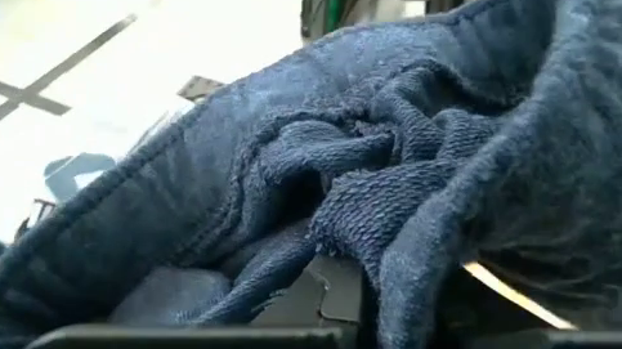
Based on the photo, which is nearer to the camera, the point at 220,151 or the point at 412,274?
the point at 412,274

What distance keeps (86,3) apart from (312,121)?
2644 mm

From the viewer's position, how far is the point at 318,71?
0.131 m

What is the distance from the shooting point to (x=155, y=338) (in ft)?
0.117

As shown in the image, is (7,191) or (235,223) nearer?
(235,223)

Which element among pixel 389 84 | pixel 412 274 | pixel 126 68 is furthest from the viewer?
pixel 126 68

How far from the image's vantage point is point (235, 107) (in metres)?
0.133

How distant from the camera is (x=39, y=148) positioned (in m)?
1.540

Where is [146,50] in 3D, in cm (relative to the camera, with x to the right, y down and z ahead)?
(-78.5, -59.2, 203.8)

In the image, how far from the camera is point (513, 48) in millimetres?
121

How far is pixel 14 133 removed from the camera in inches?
62.68

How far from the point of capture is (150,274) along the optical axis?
0.132 meters

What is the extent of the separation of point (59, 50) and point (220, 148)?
2.258 meters

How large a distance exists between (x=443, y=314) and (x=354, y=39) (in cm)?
9.4

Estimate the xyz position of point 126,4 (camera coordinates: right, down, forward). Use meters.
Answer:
(-0.995, -0.923, 2.313)

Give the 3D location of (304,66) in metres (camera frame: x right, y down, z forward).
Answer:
(-0.002, -0.035, 0.134)

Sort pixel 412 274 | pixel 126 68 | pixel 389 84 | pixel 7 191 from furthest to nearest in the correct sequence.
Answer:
pixel 126 68 > pixel 7 191 > pixel 389 84 > pixel 412 274

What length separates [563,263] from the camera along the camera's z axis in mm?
117

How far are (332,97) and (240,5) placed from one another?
8.092 feet

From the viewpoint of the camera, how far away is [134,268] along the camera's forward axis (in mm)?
131

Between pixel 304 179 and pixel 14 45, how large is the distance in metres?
2.411

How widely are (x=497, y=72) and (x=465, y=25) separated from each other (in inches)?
0.70
